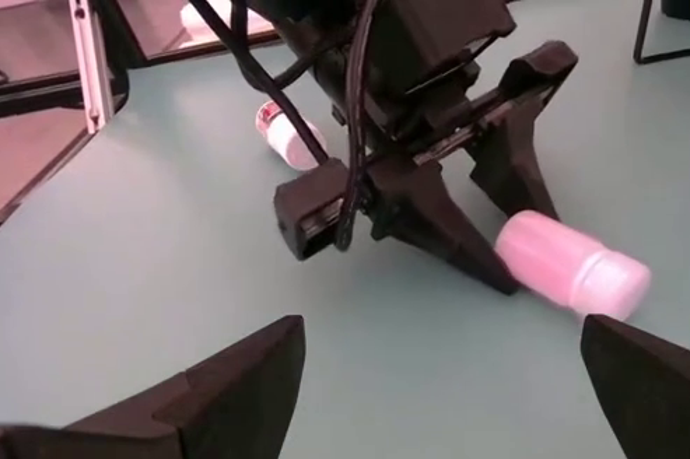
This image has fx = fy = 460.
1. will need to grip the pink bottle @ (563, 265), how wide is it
about 3.2 cm
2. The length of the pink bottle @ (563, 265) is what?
about 6.6 cm
